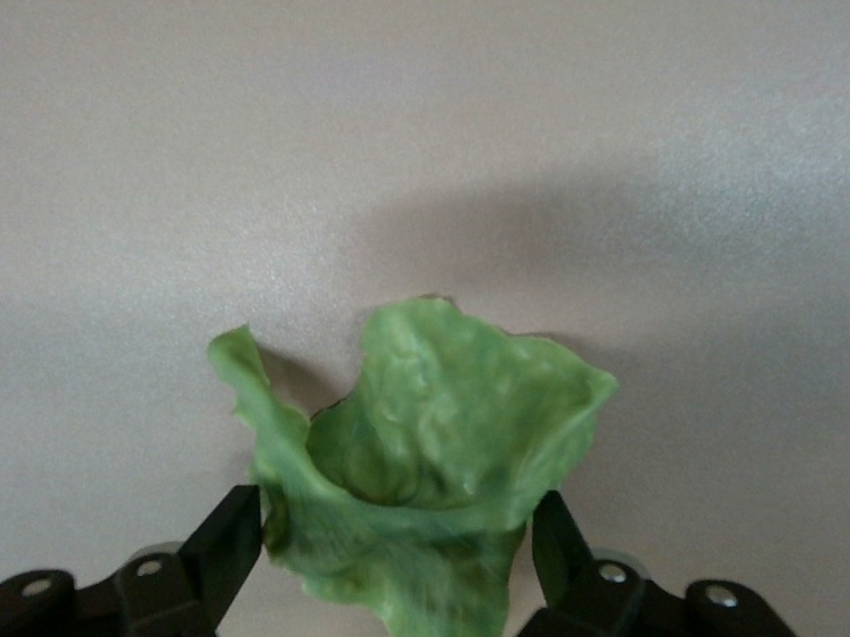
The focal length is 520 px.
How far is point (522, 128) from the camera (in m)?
0.152
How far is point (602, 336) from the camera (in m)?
0.158
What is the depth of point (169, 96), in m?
0.156
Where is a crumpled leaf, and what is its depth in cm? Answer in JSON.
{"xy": [425, 458], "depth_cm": 14.1}
